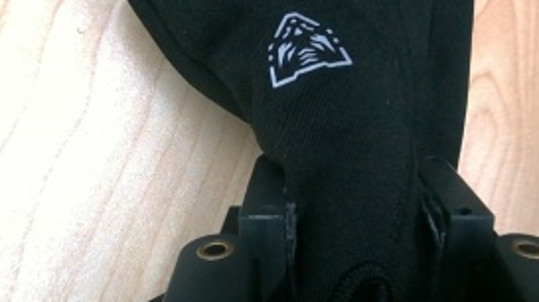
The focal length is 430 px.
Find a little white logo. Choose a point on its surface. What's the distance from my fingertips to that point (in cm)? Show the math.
Where the fingertips would meet: at (356, 197), depth: about 11.2 cm
Little white logo: at (308, 48), depth: about 9.5 cm
Forward = object depth - fingertip depth = 9.5 - 11.2 = -1.7 cm
Right of the fingertips: about -1.2 cm
Down from the fingertips: about -3.3 cm
Straight-line distance = sqrt(forward^2 + right^2 + down^2) = sqrt((-1.7)^2 + (-1.2)^2 + (-3.3)^2) = 3.9 cm
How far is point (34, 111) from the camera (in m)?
0.114
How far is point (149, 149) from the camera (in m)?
0.117
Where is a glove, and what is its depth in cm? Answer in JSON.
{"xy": [344, 131], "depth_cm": 9.0}
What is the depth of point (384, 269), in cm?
8.2
